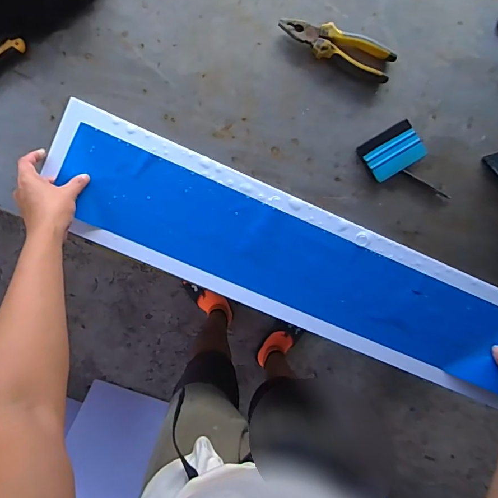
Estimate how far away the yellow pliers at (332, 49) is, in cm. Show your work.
Edges: (278, 26), (388, 76)
Physical size across the line of sight ≈ 19.3 cm
Size in pixels = √((388 - 278)² + (76 - 26)²) = 121 px
Focal length ≈ 390 px
Distance from the camera = focal length · physical size / size in pixels = 390 · 19.3 / 121 = 62.2 cm
